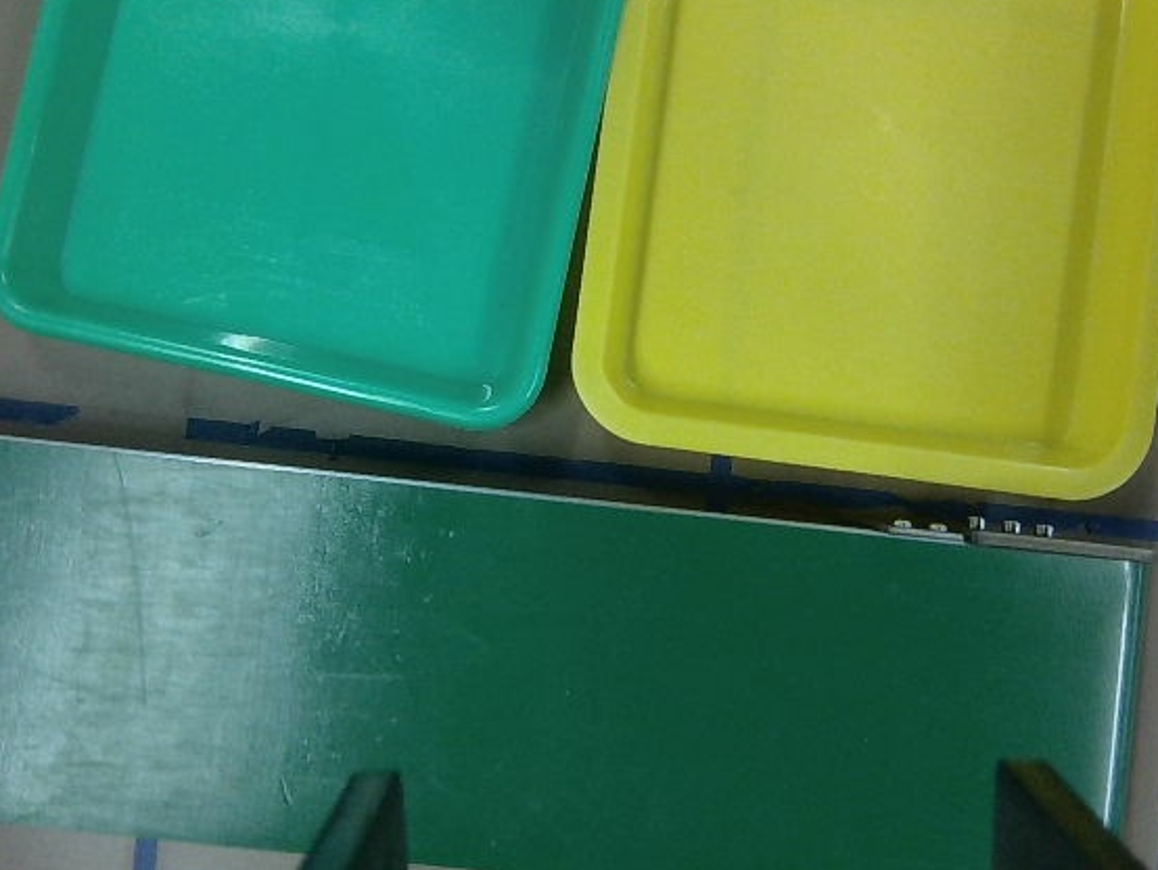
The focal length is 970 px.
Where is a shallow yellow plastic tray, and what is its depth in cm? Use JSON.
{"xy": [893, 155], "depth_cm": 45.6}
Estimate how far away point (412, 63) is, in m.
0.45
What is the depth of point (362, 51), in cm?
44.7
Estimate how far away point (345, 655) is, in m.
0.38
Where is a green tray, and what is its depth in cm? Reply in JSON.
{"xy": [297, 159], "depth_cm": 44.7}
